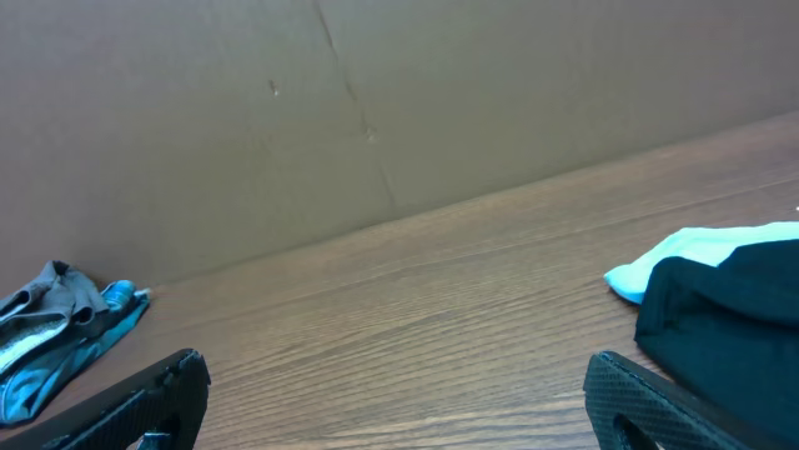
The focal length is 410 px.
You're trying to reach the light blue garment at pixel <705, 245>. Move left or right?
right
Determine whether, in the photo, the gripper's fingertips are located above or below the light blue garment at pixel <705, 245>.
below
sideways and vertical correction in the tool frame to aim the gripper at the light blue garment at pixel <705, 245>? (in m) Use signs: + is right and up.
0.278, -0.097
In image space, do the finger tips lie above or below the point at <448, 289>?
below
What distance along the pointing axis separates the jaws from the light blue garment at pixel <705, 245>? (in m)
0.251
